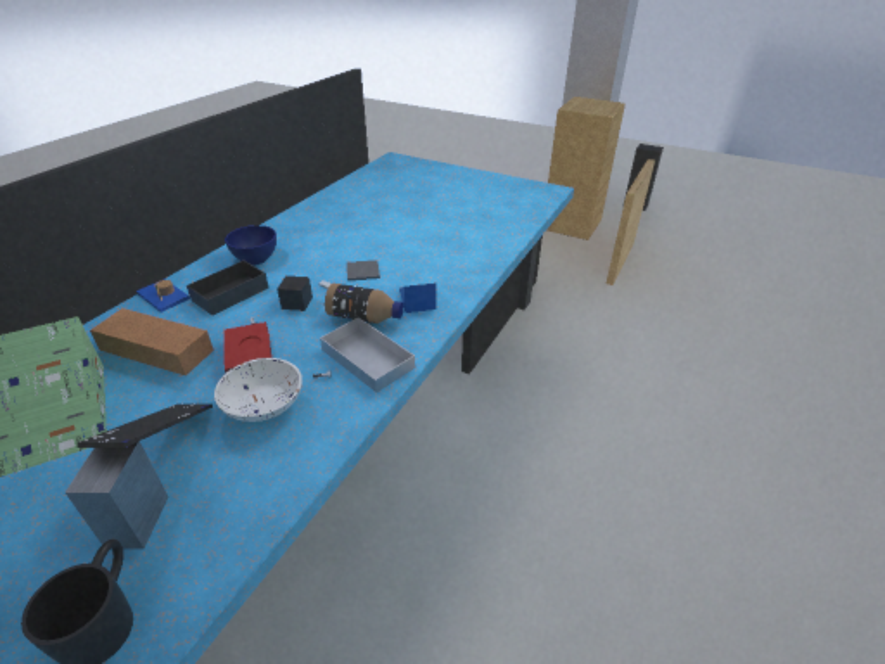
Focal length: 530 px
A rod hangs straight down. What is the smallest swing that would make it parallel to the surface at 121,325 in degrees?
90
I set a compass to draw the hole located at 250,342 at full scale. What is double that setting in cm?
3.5
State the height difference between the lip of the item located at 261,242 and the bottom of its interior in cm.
4.9
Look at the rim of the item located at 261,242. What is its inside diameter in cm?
9.5
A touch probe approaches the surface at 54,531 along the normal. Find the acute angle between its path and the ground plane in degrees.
90
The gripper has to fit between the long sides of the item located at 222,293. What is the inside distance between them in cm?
7.0
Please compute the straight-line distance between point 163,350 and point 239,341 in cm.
11.1
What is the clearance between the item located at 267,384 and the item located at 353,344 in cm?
7.4
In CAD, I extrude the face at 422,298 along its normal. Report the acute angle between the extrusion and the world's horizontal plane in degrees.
0
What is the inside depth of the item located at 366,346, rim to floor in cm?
2.5
